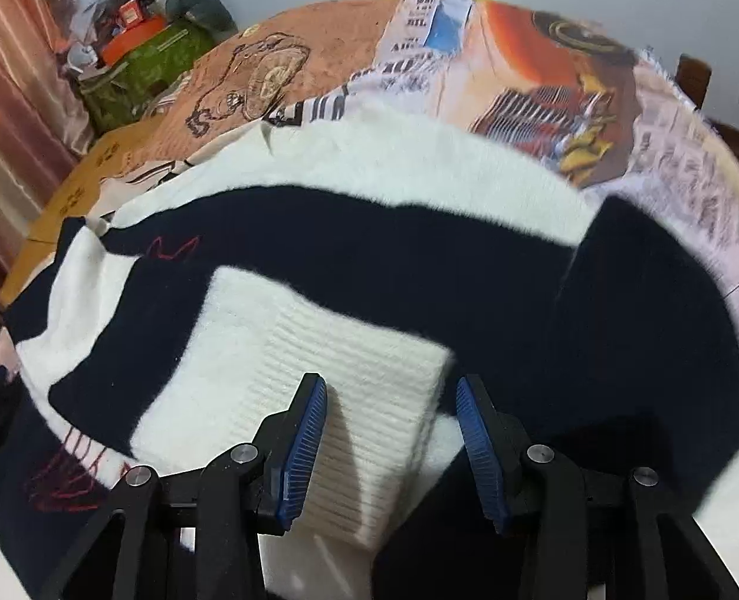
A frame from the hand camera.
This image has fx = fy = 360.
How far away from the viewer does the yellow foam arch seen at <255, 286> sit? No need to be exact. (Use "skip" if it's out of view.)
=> skip
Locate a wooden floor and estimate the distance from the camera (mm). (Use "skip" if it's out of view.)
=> skip
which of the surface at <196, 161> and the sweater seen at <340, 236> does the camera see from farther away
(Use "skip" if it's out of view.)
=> The surface at <196, 161>.
